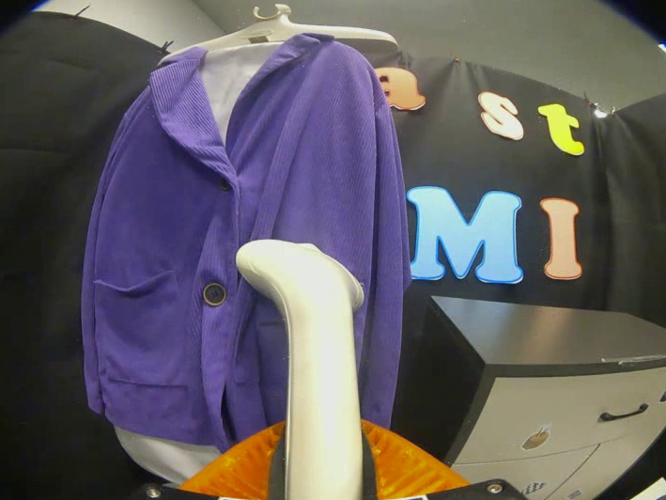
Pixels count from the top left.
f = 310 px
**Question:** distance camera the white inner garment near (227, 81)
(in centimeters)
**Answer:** Approximately 32.4 centimeters.

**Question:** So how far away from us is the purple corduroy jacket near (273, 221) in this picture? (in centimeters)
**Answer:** It's roughly 26.8 centimeters from the lens.

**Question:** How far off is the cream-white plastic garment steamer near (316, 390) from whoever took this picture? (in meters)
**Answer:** 0.110 meters.

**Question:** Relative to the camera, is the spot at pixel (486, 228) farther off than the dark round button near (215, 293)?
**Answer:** Yes.

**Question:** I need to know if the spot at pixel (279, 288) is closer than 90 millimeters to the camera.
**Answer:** No.

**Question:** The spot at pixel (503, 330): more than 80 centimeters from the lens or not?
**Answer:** No.

